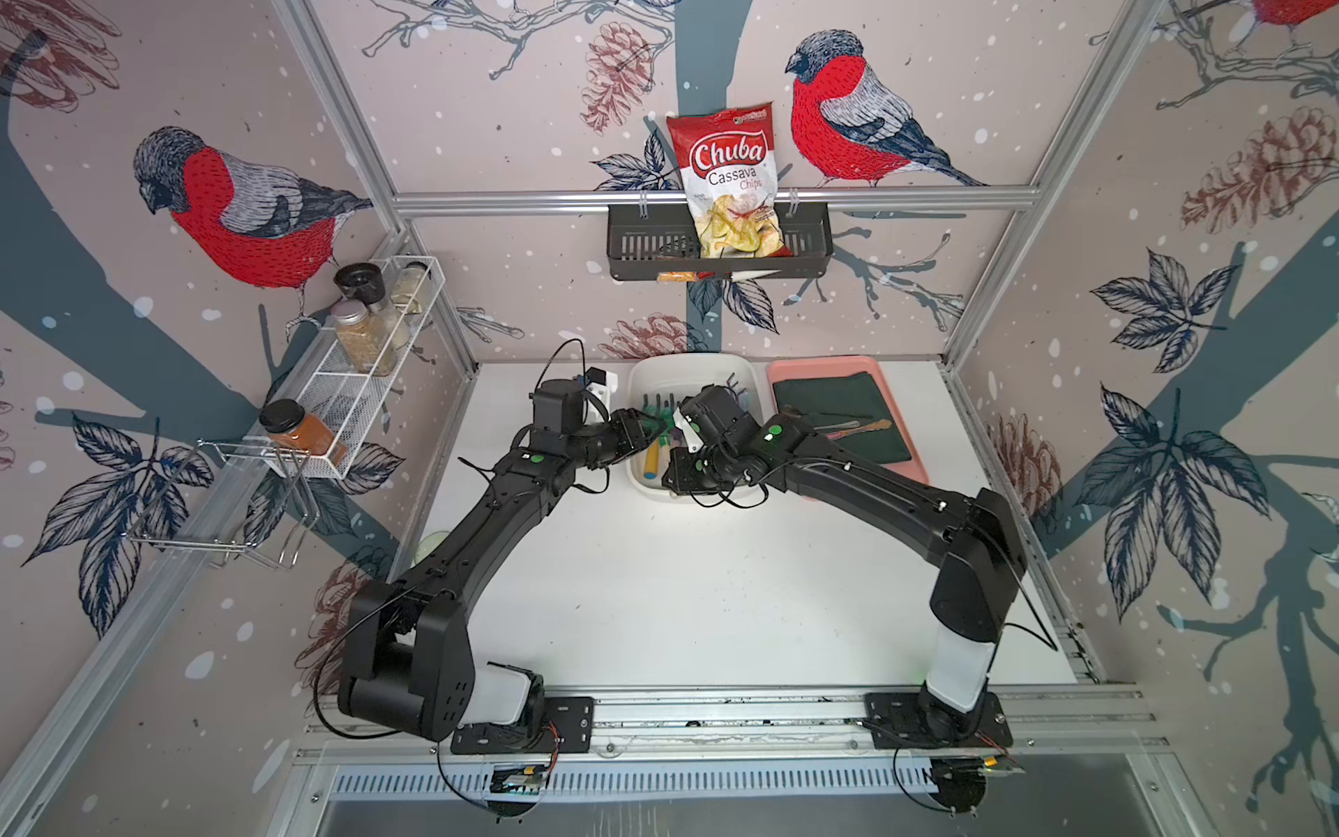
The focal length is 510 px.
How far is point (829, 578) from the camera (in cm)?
88.6
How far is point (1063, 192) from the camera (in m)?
0.916
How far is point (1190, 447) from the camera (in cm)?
68.8
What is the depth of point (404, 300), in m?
0.850
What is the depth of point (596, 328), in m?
1.228
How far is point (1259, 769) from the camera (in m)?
0.617
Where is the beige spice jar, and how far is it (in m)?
(362, 335), 0.725 m
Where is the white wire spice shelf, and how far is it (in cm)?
(316, 423), 64.0 cm
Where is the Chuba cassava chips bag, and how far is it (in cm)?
(727, 157), 82.9 cm
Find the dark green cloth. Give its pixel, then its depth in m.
(842, 395), 1.158 m
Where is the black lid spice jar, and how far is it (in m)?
(363, 282), 0.740 m
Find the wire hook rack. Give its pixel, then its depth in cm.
(261, 499), 68.0 cm
